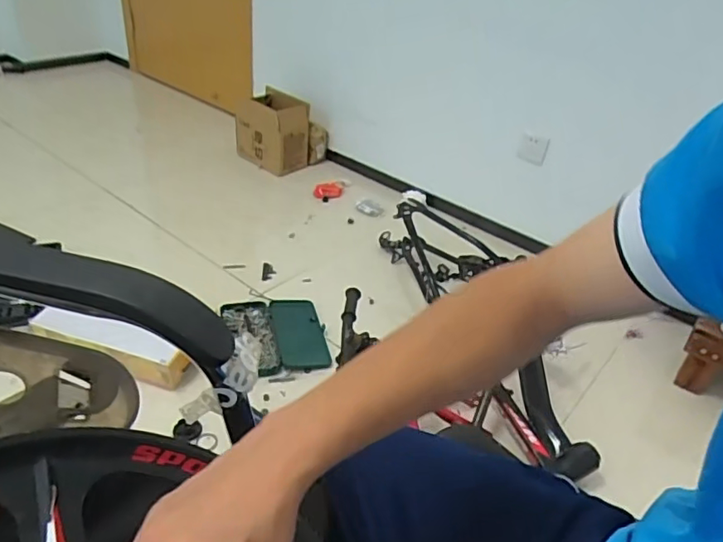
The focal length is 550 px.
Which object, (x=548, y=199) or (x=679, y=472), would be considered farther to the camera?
(x=548, y=199)

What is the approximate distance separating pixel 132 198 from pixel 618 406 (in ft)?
5.172

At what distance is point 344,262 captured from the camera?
165.6cm

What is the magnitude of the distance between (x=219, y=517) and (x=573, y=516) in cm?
32.0

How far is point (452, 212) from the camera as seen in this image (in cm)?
194.9

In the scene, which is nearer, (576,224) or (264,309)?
(264,309)

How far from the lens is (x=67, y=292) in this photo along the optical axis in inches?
17.09

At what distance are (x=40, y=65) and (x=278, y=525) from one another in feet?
8.556

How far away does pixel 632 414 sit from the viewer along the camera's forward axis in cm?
141.4

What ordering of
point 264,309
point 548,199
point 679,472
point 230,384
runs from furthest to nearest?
point 548,199
point 264,309
point 679,472
point 230,384

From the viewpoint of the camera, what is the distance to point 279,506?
12.12 inches

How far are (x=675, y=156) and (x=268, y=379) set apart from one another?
41.80 inches

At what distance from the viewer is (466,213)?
191.5 cm

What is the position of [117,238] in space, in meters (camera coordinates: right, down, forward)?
(-0.716, -0.096, 1.612)

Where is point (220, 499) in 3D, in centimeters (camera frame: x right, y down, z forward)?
(-7.8, 12.7, 30.5)

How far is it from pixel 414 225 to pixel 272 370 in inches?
23.11

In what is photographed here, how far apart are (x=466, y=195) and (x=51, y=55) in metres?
1.792

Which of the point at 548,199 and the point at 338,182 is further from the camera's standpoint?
the point at 338,182

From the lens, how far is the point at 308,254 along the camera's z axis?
1649mm

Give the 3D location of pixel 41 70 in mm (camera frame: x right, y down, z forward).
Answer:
(-1359, -851, 2336)

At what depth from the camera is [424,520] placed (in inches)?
20.89

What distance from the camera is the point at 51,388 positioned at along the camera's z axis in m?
0.467

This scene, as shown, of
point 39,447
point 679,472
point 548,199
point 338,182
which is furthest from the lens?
point 338,182
